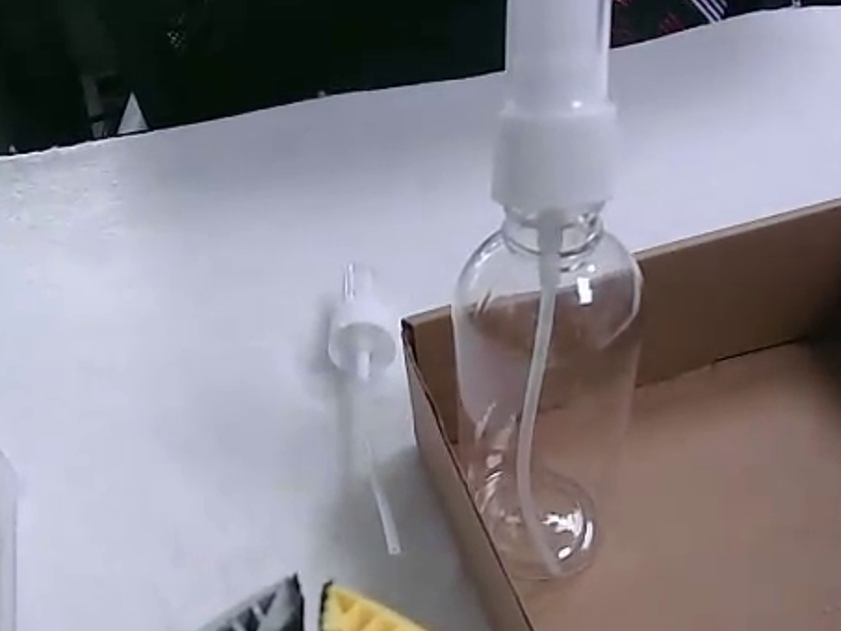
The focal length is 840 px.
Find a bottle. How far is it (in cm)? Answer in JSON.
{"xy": [550, 292], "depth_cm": 16.8}
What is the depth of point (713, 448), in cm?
25.0
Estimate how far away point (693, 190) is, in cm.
34.2
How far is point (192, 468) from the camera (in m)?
0.273
